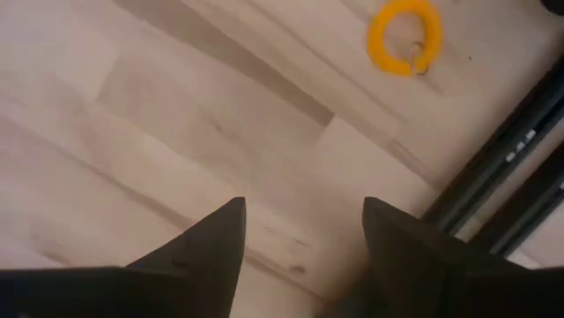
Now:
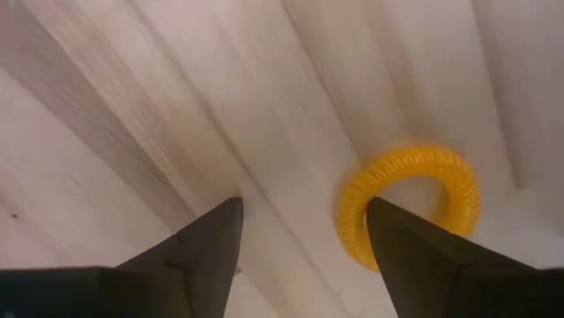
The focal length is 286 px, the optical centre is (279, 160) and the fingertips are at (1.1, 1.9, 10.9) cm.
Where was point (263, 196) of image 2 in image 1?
[320, 58]
